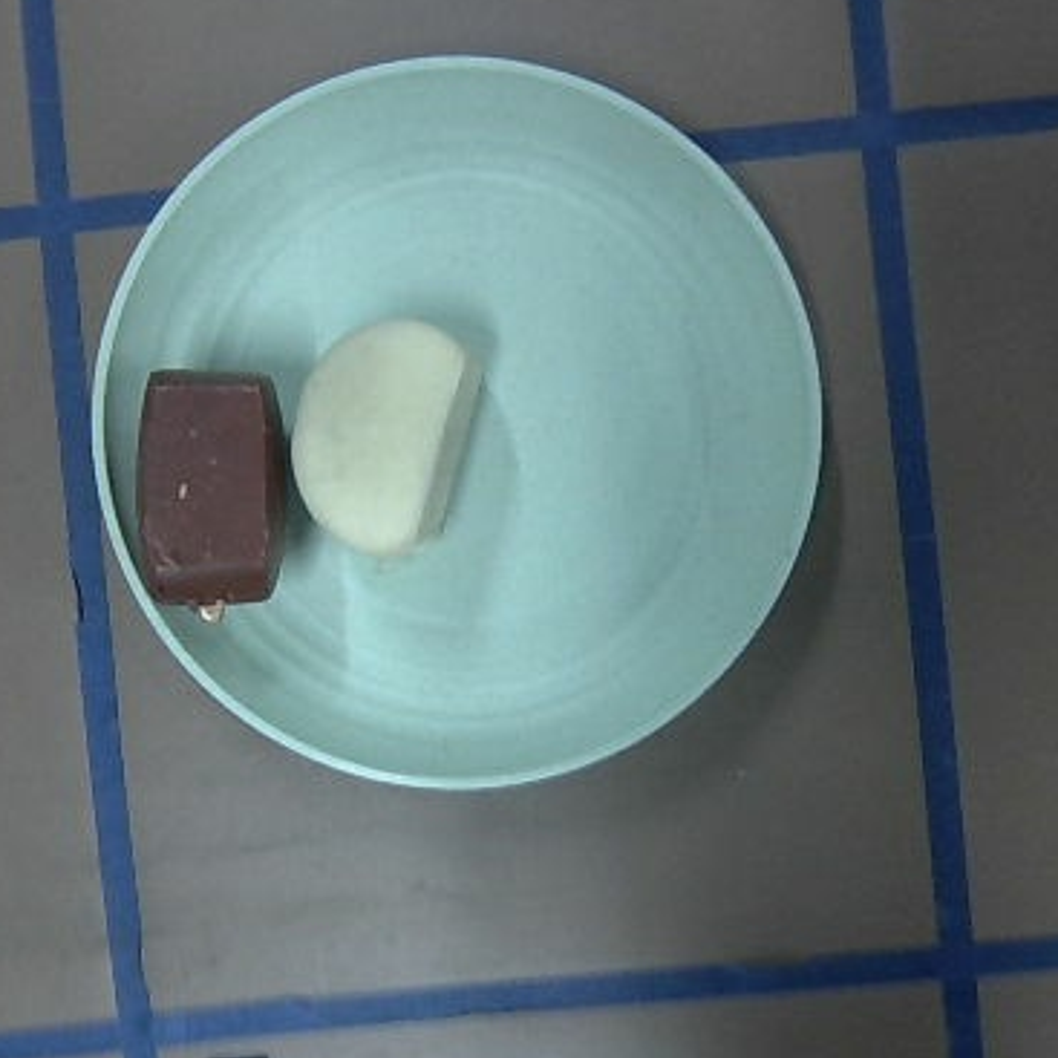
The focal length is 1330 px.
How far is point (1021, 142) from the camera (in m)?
0.381
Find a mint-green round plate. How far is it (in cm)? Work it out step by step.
Pixel: (500, 200)
Edges: (93, 422), (820, 422)
Size in the image = 820 − 93 = 727 px
Real size ≈ 20.0 cm
Depth = focal length × real size ÷ size in the image = 1330 × 20.0 ÷ 727 = 36.6 cm
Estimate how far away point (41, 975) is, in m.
0.396
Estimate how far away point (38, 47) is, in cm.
39.1
